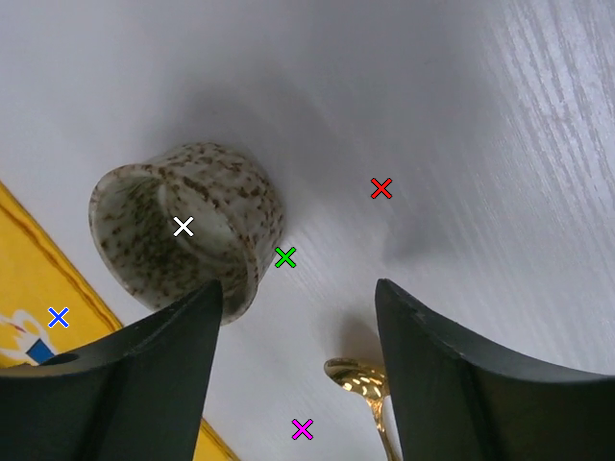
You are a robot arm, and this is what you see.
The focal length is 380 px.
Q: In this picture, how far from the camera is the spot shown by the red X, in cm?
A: 14.4 cm, roughly.
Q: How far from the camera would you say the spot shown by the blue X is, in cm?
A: It's 26.7 cm away.
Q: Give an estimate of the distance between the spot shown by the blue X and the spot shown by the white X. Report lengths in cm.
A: 16.4 cm or so.
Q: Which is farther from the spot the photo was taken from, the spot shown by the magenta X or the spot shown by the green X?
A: The more distant is the spot shown by the magenta X.
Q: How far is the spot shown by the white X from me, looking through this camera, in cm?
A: Approximately 17.6 cm.
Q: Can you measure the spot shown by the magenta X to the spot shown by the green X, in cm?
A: Roughly 13.8 cm.
